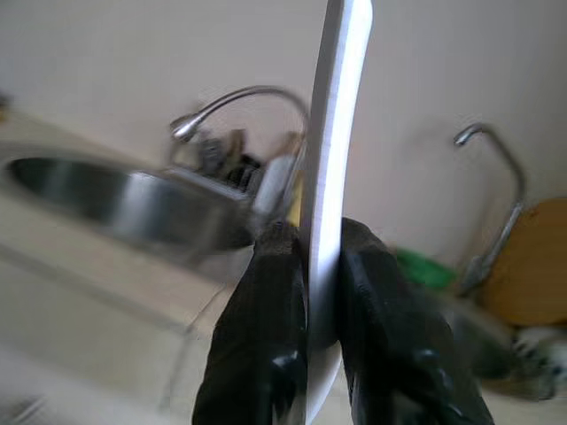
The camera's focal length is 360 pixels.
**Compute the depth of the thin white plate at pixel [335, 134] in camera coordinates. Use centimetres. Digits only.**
7.3

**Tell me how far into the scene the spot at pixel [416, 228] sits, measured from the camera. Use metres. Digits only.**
0.820

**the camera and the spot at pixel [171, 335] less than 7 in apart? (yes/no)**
no

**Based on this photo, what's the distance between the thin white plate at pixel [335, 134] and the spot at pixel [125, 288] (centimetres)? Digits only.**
23.5

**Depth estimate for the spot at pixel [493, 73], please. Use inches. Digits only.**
32.4

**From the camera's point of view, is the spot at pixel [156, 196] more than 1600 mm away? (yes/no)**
no

